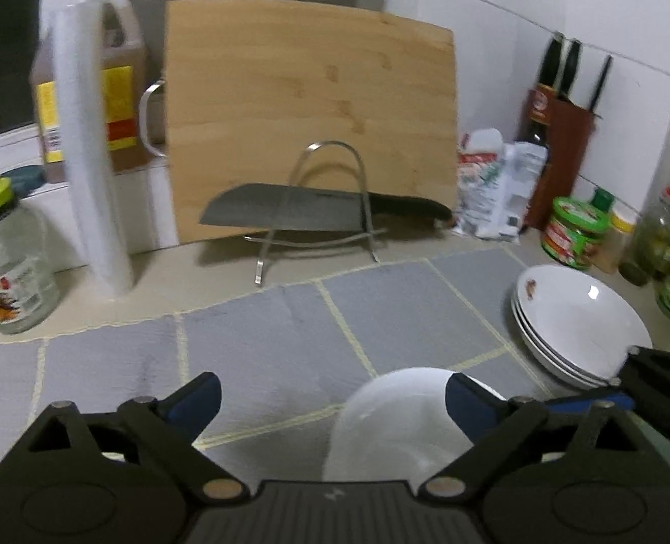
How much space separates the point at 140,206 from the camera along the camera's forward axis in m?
0.403

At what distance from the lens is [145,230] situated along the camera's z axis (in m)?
0.423

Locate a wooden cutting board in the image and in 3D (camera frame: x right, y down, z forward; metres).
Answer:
(308, 115), at (-0.028, -0.167, 0.375)

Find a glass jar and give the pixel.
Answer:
(2, 262)

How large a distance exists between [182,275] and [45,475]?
38.1 centimetres

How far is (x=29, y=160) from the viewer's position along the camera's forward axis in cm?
38.1

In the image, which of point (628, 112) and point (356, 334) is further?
point (628, 112)

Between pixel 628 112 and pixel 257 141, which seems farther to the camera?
pixel 628 112

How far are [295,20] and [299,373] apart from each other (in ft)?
1.171

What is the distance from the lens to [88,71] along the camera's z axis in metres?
0.236

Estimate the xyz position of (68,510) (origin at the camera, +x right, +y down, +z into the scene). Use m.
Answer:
(-0.044, 0.038, 0.040)

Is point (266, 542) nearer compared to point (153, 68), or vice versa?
point (266, 542)

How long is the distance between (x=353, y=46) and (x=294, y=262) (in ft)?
0.868

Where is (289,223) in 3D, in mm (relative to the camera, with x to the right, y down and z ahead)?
(-48, -52, 394)

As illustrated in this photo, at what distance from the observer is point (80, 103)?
9.68 inches

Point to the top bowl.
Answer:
(389,428)

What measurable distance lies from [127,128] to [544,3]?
27.50 inches

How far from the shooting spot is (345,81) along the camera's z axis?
0.382 meters

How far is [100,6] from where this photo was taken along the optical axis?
21.3 centimetres

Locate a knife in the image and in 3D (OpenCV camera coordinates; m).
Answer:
(317, 211), at (-0.019, -0.065, 0.401)

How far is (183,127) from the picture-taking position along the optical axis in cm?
32.5
